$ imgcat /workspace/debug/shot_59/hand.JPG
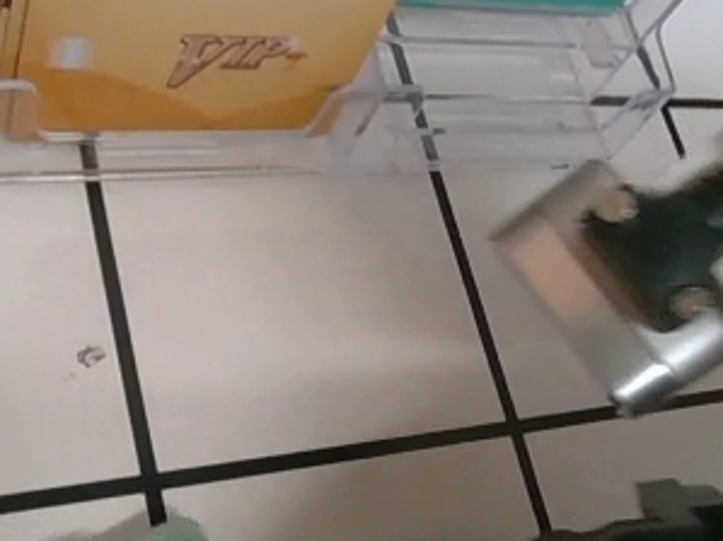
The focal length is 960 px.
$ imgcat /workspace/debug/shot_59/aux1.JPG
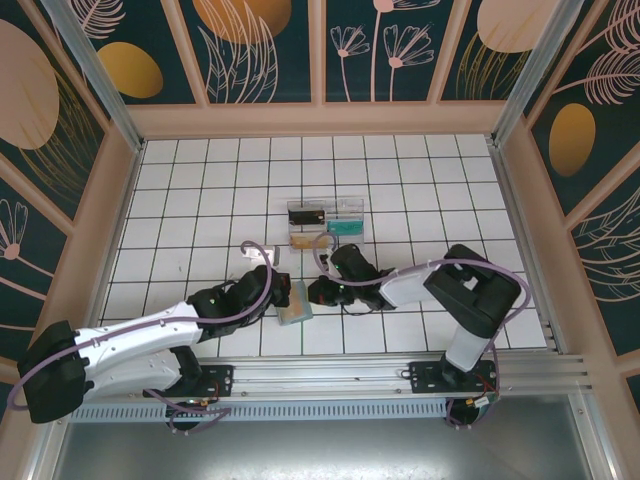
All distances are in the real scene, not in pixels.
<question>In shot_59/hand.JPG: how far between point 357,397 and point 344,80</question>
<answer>7.9 centimeters.</answer>
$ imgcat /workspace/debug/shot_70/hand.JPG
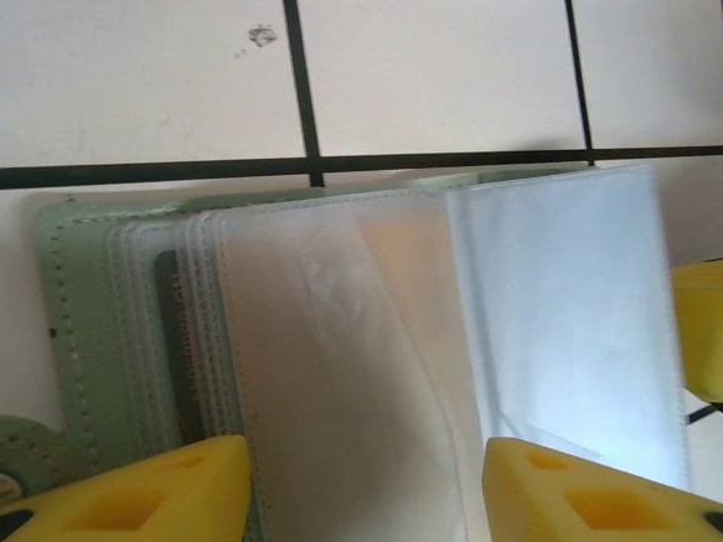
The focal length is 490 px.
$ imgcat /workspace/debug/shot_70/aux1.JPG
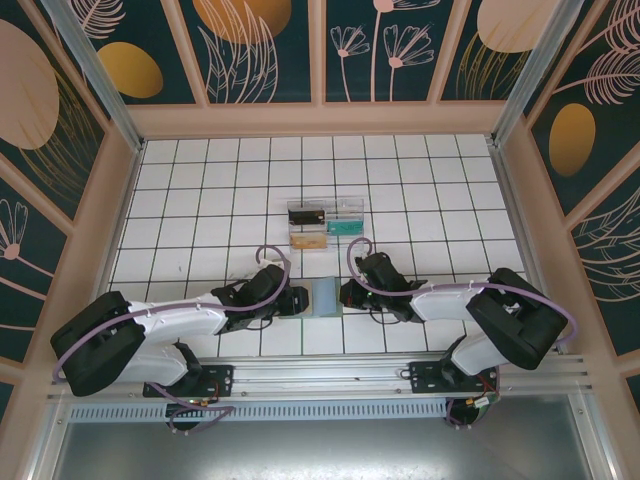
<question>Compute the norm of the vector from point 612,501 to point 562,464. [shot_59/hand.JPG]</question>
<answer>1.7 centimeters.</answer>
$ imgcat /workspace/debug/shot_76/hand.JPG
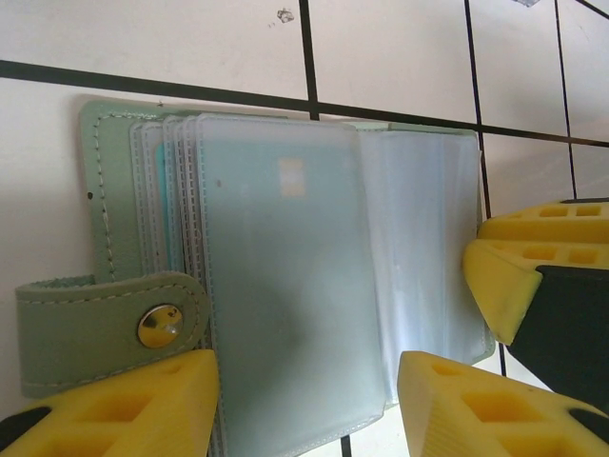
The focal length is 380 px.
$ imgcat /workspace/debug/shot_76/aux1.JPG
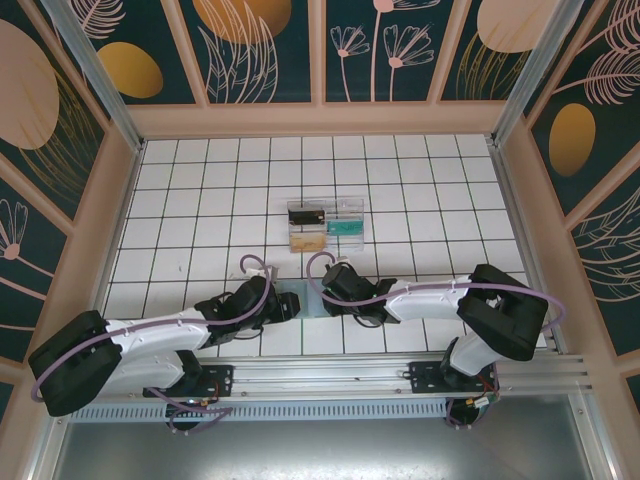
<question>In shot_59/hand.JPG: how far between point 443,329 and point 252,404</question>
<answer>6.0 centimeters.</answer>
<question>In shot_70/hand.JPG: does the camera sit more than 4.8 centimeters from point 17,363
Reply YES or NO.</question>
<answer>YES.</answer>
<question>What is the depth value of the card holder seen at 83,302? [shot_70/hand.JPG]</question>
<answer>9.1 centimeters.</answer>
